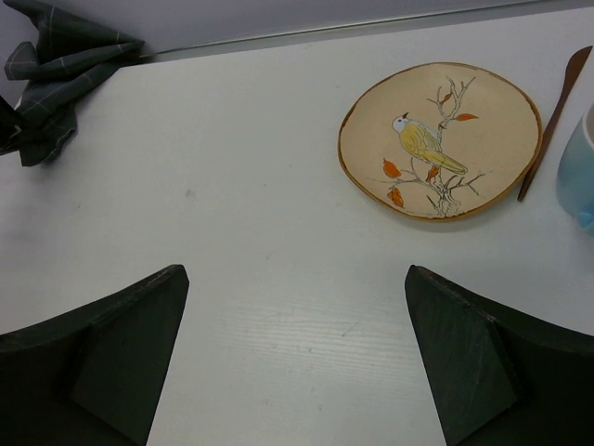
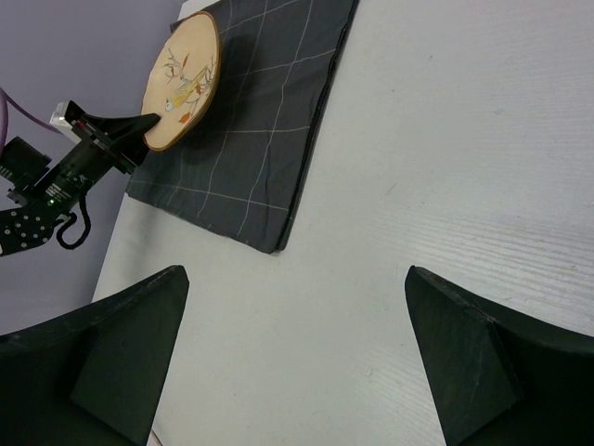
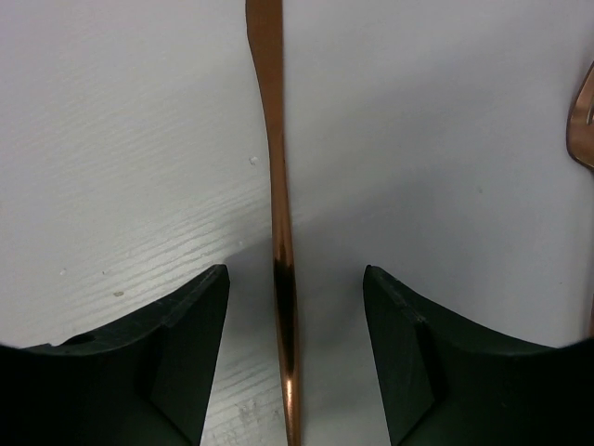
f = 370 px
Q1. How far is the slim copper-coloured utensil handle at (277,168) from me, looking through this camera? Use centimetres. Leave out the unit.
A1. 14.6

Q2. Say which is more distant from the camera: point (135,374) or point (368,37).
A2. point (368,37)

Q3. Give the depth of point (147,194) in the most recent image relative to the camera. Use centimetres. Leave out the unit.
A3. 15.1

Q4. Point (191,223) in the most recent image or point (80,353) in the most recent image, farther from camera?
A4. point (191,223) in the most recent image

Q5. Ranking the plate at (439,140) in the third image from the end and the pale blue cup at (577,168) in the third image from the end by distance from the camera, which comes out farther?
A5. plate

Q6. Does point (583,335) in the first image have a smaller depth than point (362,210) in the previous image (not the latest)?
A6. Yep.

